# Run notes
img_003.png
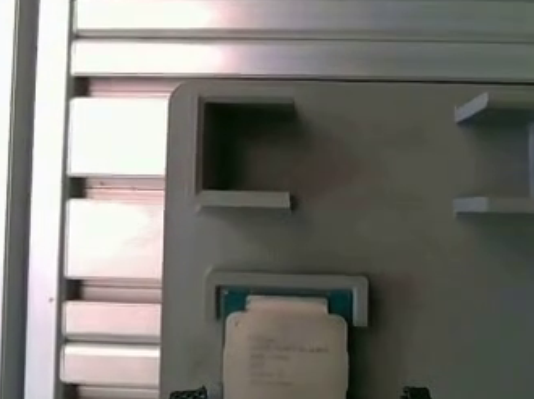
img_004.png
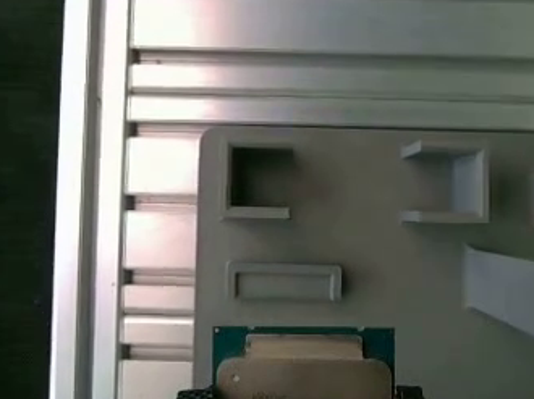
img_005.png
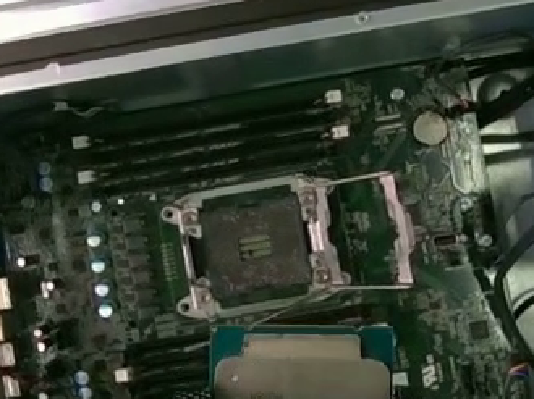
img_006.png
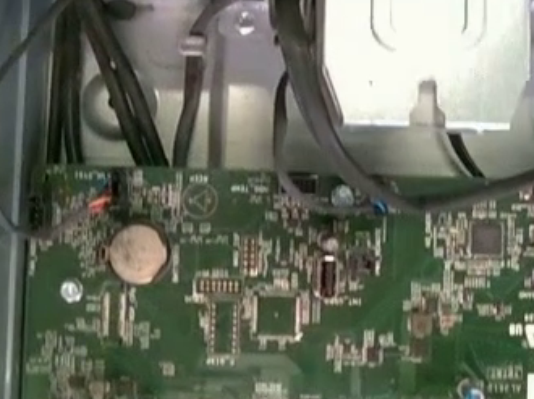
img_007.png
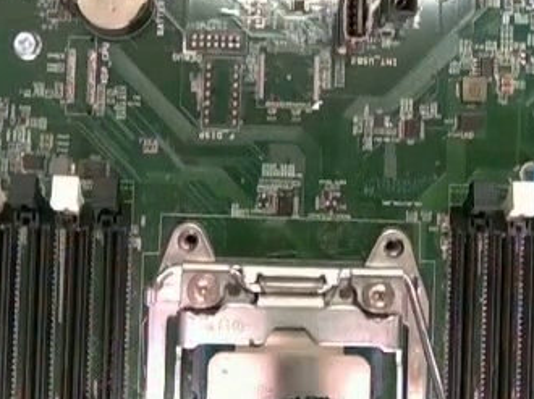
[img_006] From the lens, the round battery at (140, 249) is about 8.7 inches away.
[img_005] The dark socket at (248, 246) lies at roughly 15.0 inches from the camera.
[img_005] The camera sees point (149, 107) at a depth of 14.9 inches.
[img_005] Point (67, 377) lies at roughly 15.0 inches from the camera.
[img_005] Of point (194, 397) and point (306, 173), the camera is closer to point (194, 397).
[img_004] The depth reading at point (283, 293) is 13.1 inches.
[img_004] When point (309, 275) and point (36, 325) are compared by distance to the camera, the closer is point (309, 275).
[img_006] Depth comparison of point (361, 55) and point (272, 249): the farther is point (272, 249).
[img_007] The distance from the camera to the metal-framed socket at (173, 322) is 6.8 inches.
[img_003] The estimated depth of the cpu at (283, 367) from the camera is 8.9 inches.
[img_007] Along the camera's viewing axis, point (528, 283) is 6.9 inches out.
